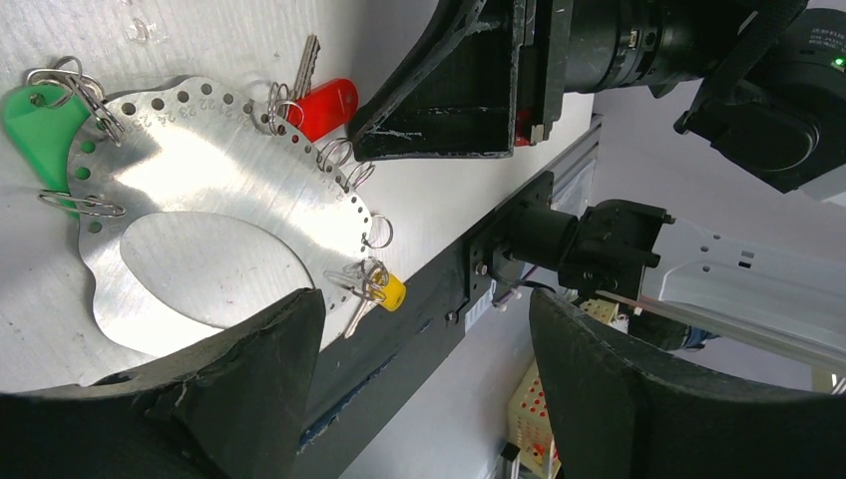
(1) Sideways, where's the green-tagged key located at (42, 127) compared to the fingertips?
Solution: 119 millimeters left
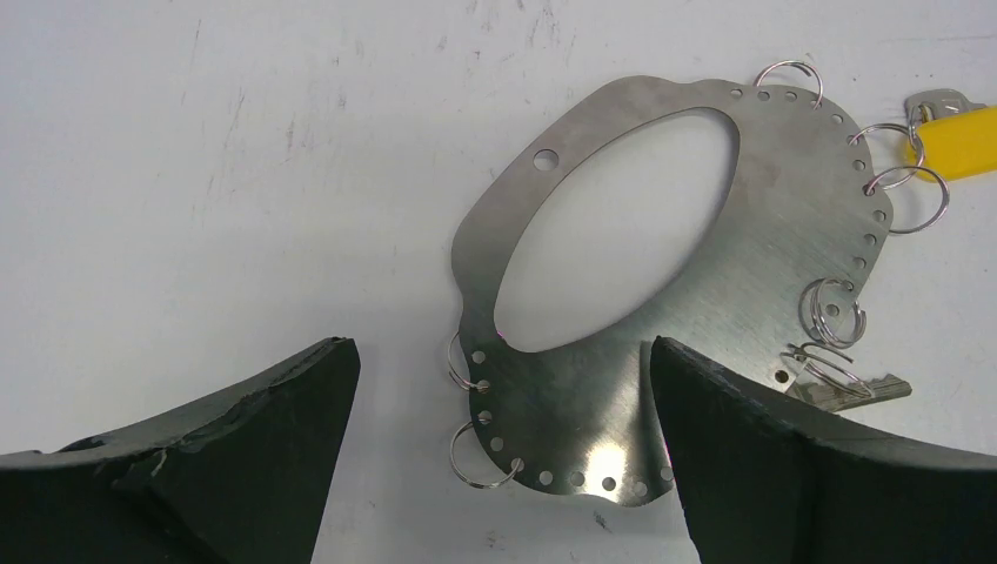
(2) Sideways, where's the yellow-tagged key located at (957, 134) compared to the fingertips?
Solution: 163 millimeters right
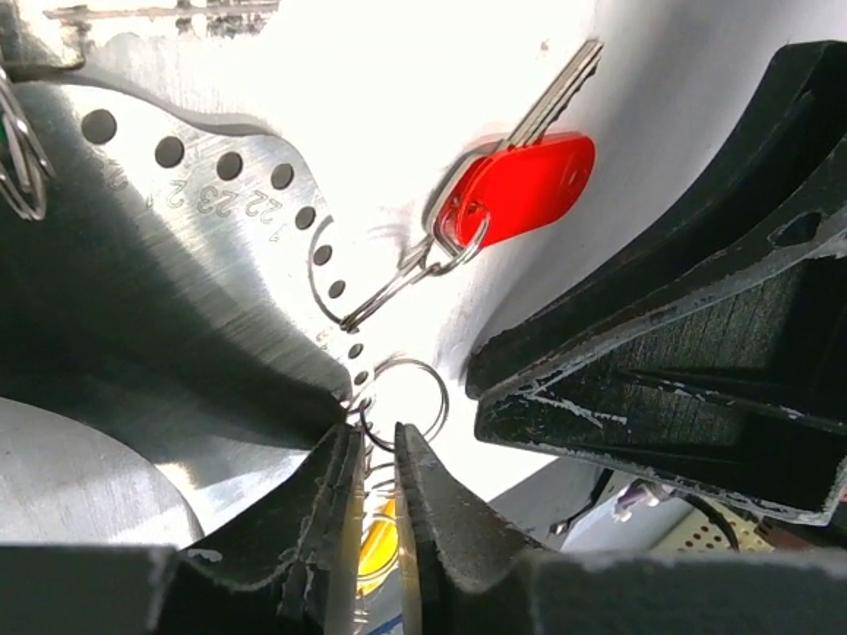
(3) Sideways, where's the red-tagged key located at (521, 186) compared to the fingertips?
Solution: 33 millimeters right
